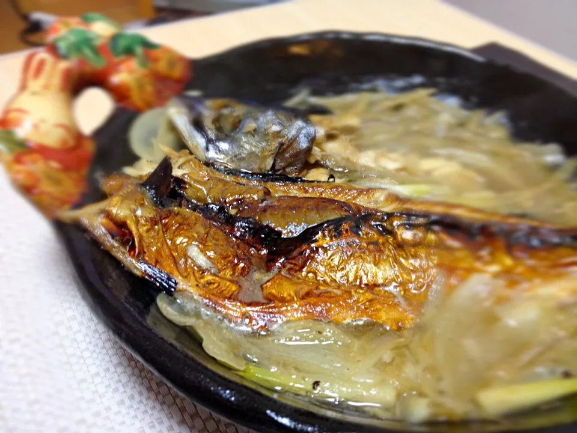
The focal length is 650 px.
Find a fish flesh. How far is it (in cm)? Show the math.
Pixel: (297, 186)
Edge pixels: (119, 174), (558, 225)
Span in the image = sqrt((558 - 119)^2 + (225 - 174)^2) = 442 px
True span: about 19.5 cm
Depth = focal length * true span / span in the image = 650 * 19.5 / 442 = 28.7 cm
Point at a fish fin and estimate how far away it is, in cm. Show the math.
Pixel: (160, 182)
Edge pixels: (154, 204), (166, 156)
Span in the image = sqrt((166 - 154)^2 + (204 - 156)^2) = 49 px
True span: about 2.1 cm
Depth = focal length * true span / span in the image = 650 * 2.1 / 49 = 27.9 cm
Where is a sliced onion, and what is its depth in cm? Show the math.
Pixel: (153, 135)
Edge pixels: (151, 109), (155, 162)
Span in the image = sqrt((155 - 151)^2 + (162 - 109)^2) = 53 px
True span: about 2.7 cm
Depth = focal length * true span / span in the image = 650 * 2.7 / 53 = 33.1 cm
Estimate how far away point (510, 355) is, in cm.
25.1
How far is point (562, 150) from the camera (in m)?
0.371
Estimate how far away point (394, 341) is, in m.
0.254
